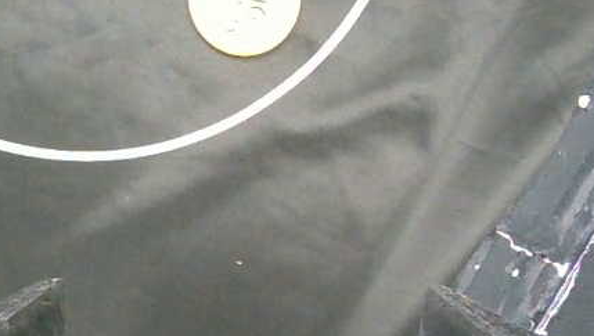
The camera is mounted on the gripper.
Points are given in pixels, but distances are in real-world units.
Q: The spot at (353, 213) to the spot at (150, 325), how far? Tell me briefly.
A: About 11.2 cm.
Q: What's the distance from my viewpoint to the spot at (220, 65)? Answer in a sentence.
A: I'd estimate 28.0 cm.
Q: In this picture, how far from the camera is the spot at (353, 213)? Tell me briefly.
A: Roughly 29.0 cm from the viewpoint.
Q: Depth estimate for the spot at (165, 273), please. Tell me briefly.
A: Maybe 27.8 cm.
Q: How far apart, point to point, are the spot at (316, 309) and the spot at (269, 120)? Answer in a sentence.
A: I'd say 9.3 cm.
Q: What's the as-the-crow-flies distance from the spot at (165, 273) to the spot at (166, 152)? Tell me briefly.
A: Around 5.7 cm, point to point.
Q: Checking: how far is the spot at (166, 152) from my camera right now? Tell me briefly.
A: Maybe 27.8 cm.
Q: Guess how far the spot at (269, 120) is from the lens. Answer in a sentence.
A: The spot at (269, 120) sits about 28.3 cm away.
